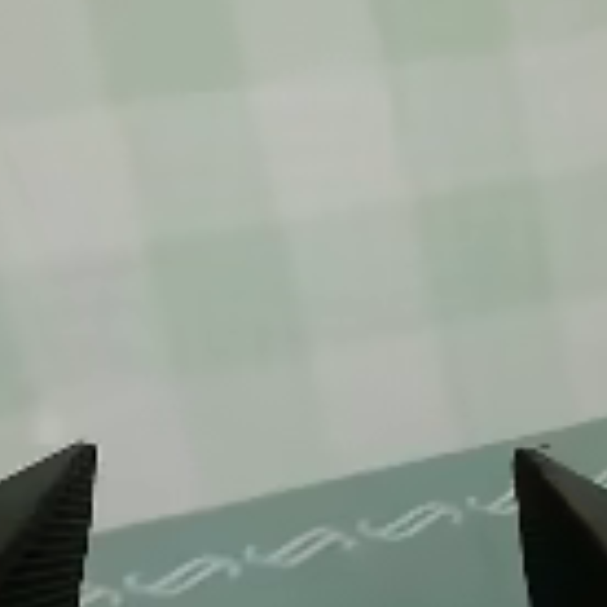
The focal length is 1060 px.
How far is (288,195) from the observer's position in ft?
0.982

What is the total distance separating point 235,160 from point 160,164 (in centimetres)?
2.1

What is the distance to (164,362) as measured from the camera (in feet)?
0.969

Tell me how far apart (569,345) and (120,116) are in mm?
149

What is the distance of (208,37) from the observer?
29.1 centimetres

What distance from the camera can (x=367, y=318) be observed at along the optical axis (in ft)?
1.008

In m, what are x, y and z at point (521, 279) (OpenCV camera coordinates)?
(0.065, -0.007, 0.317)

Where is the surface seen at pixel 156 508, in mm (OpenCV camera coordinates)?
(-42, 58, 299)

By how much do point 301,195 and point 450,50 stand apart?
0.061 m

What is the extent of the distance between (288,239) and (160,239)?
0.036 meters

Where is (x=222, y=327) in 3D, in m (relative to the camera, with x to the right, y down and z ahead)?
(-0.023, 0.007, 0.298)

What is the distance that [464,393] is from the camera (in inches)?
12.43

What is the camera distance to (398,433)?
312 millimetres

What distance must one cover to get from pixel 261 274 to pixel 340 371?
37 millimetres

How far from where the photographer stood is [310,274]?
0.302 m

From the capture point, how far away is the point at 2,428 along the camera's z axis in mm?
287

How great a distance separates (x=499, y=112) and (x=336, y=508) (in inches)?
4.96

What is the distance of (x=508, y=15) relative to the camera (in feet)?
1.016
